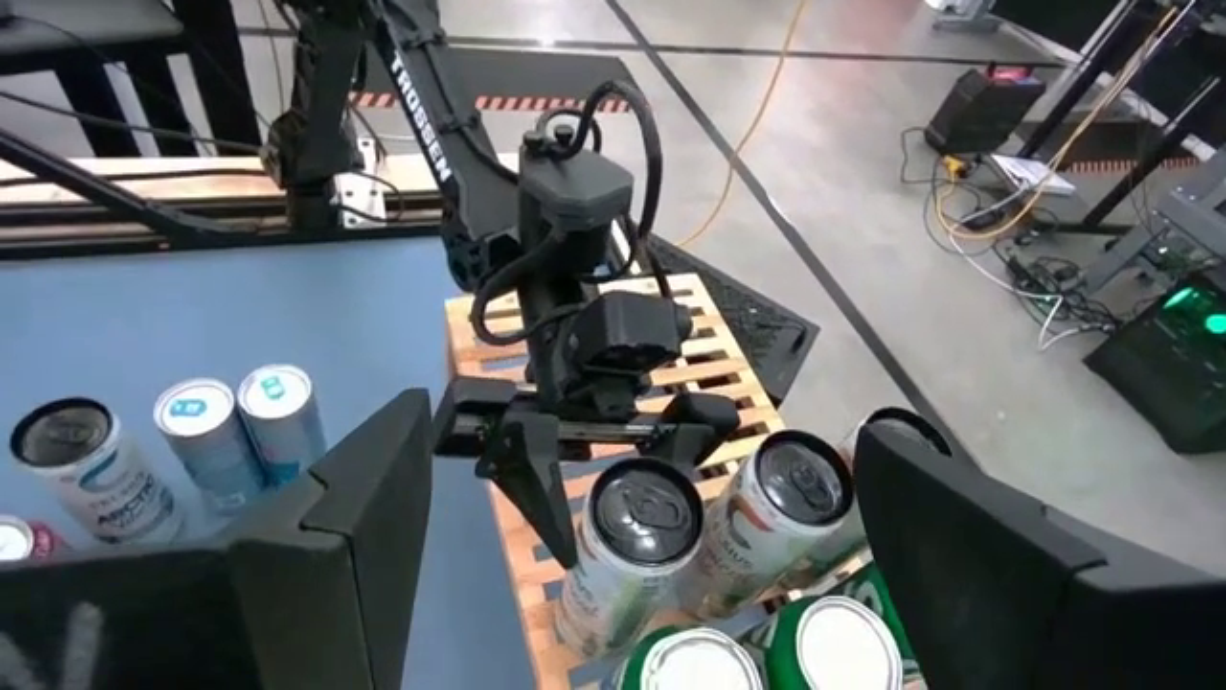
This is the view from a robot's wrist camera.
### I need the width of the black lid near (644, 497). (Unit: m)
0.055 m.

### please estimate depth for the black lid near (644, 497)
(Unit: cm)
31.8 cm.

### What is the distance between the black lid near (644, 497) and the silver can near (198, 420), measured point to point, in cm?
35.6 cm.

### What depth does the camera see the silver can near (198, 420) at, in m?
0.456 m.

